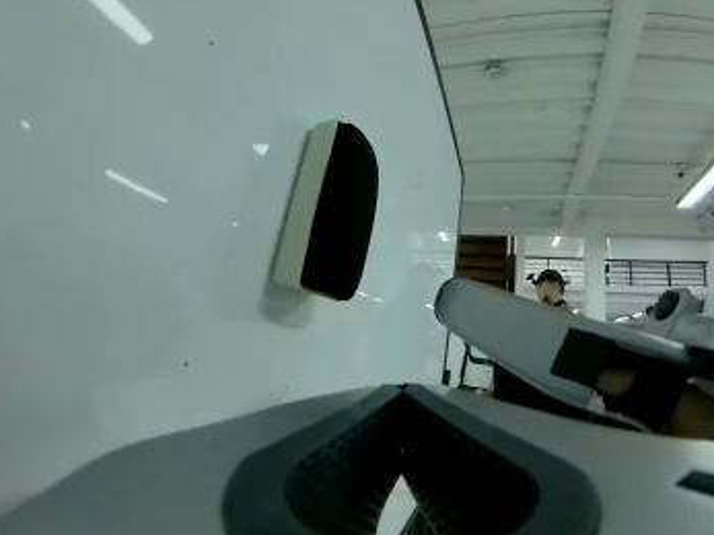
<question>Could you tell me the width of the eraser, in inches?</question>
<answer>2.2</answer>
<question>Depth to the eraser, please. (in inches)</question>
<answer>7.0</answer>
